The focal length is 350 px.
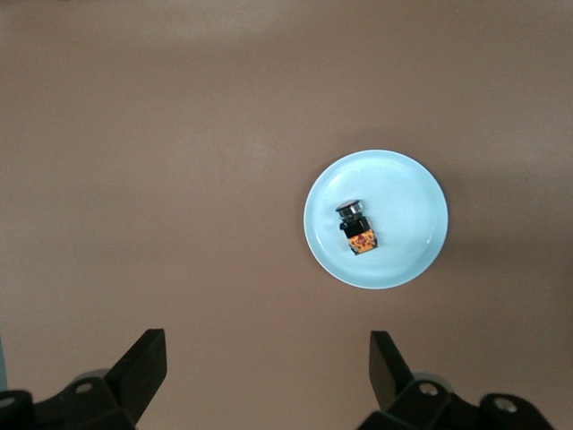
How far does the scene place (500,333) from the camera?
0.47 m

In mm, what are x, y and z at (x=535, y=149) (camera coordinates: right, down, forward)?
(306, -87, 427)

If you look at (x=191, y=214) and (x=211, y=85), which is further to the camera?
(x=191, y=214)

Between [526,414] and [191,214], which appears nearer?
[526,414]

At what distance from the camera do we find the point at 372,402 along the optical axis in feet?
1.69

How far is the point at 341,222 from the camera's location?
0.48 meters

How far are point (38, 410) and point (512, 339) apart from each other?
1.745ft

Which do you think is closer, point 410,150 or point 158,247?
point 410,150

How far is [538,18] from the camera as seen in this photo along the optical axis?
1.342ft

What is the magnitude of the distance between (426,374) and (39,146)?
2.289ft

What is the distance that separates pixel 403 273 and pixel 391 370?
372mm

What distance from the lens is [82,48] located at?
52.5 centimetres

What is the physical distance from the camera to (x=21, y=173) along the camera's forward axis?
57.7cm

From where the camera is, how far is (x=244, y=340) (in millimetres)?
540

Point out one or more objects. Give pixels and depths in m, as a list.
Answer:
- blue plate [412,188]: 0.453 m
- orange switch [355,229]: 0.456 m

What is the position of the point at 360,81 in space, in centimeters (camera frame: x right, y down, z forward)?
(9.4, -18.1, 45.6)

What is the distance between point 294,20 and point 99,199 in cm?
40.1

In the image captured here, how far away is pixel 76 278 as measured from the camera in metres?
0.58
